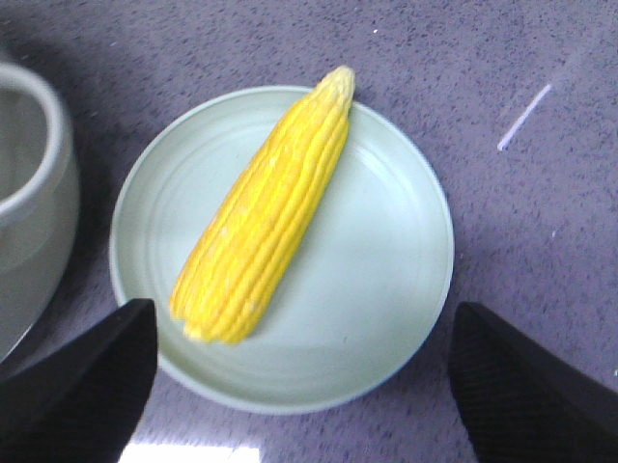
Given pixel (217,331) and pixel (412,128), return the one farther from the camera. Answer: Pixel (412,128)
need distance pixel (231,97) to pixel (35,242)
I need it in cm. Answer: 14.0 centimeters
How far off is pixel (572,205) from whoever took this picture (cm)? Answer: 32.7 centimeters
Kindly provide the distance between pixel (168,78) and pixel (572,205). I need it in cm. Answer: 29.1 centimeters
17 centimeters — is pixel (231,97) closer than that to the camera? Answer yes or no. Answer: No
